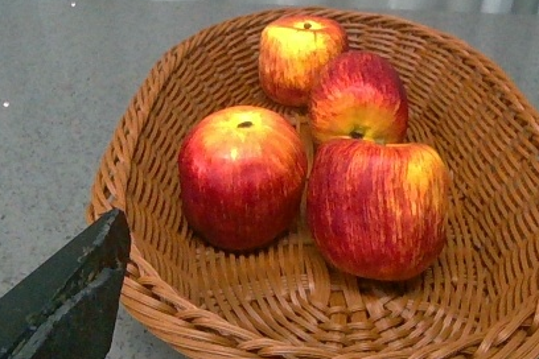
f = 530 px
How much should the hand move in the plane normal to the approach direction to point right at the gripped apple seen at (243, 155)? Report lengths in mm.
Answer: left by 33 mm and down by 79 mm
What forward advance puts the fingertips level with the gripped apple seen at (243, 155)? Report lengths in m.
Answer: 0.133 m
